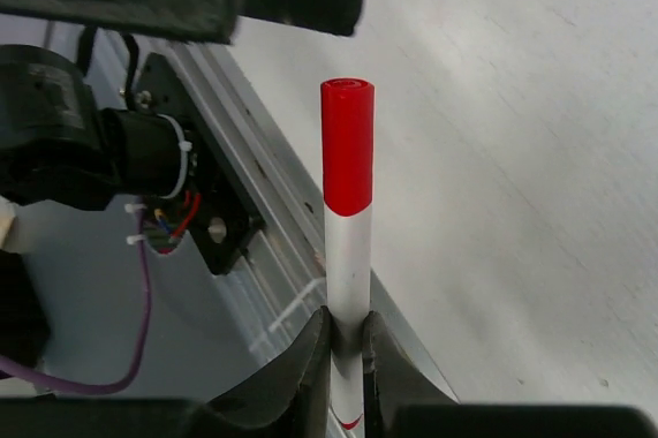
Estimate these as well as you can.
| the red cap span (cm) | 3.2 |
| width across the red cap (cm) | 1.2 |
